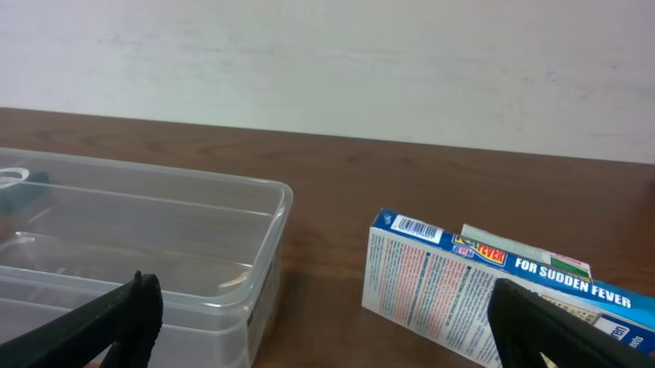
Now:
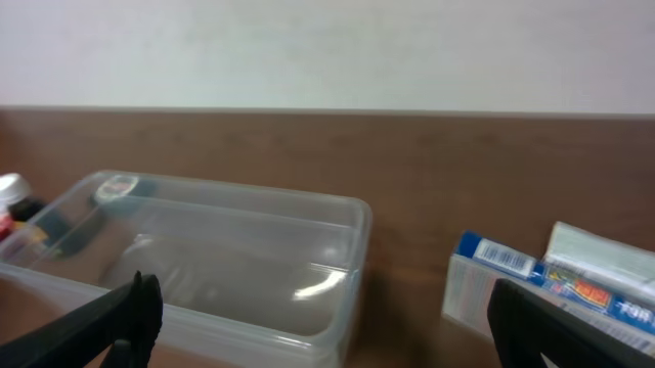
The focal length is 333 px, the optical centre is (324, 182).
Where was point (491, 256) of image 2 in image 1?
[406, 227]
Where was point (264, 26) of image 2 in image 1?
[200, 37]
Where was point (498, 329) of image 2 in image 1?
on the gripper
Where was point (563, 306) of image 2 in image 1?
[469, 267]
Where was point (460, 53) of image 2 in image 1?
[382, 83]
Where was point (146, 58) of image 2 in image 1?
[63, 55]
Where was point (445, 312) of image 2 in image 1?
[364, 304]
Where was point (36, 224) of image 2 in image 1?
out of view
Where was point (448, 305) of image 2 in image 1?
[367, 293]
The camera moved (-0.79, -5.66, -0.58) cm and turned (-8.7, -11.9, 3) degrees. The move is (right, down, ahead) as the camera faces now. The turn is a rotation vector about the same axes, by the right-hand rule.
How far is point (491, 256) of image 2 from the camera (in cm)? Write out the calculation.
Match in image 1: (406, 227)
Lens distortion: small
Without the rotation = (406, 227) rotated by (8.7, 11.9, -3) degrees = (485, 171)
Parallax in y = 171 - 256 = -85 px
Pixels from centre = 171 - 182 = -11 px
Depth = (focal length × move down - pixels from centre × move ahead) / parallax = (333 × (-5.66) - (-11) × (-0.58)) / (-85) = (-1884.78 - 6.38) / (-85) = -1891.16 / (-85) = 22.2 cm
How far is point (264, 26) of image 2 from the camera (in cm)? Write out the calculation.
Match in image 1: (200, 37)
Lens distortion: small
Without the rotation = (200, 37) rotated by (8.7, 11.9, -3) degrees = (259, -12)
Parallax in y = -12 - 26 = -38 px
Pixels from centre = -12 - 182 = -194 px
Depth = (focal length × move down - pixels from centre × move ahead) / parallax = (333 × (-5.66) - (-194) × (-0.58)) / (-38) = (-1884.78 - 112.52) / (-38) = -1997.3 / (-38) = 52.6 cm
